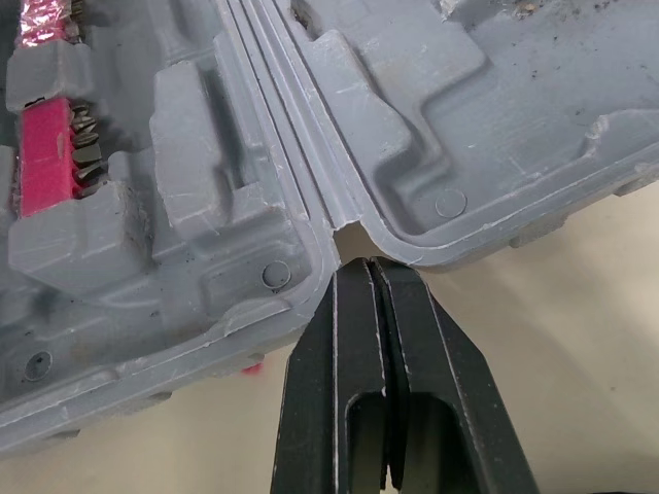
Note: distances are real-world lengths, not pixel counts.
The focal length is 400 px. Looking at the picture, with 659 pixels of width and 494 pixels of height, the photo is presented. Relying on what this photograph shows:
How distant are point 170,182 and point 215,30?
7.0cm

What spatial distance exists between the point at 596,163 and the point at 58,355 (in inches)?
5.82

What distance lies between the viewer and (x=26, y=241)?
0.117 meters

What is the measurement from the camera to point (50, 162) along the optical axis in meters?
0.132

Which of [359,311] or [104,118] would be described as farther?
[104,118]

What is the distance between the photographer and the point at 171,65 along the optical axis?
15.1 cm

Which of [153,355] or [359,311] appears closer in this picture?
[359,311]

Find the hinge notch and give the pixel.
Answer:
[345,235]

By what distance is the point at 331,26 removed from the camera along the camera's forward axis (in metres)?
0.135

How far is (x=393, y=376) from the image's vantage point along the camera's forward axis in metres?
0.062

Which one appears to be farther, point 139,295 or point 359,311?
point 139,295

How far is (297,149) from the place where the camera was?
4.35 inches

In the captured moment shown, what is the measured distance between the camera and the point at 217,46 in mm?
136

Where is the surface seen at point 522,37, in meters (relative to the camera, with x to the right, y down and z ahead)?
(0.059, -0.064, 0.121)

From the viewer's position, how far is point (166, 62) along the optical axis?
0.501 ft

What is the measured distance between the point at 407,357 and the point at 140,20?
0.572 feet

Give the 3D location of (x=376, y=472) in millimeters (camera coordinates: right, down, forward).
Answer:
(7, 34, 60)

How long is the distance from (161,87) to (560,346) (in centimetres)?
14.6
